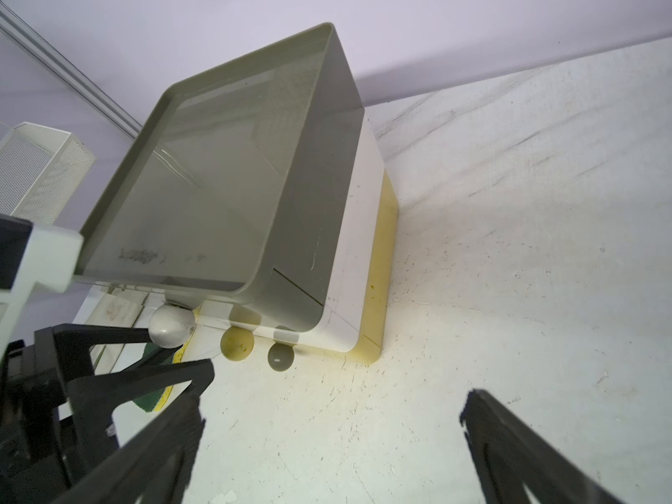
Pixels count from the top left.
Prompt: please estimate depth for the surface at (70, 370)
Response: It's about 7.3 inches away.

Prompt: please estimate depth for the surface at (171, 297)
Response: It's about 7.1 inches away.

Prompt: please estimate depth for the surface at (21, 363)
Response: It's about 6.1 inches away.

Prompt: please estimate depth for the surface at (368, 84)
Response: It's about 18.9 inches away.

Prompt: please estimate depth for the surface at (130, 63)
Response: It's about 21.6 inches away.

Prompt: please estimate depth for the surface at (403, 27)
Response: It's about 15.6 inches away.

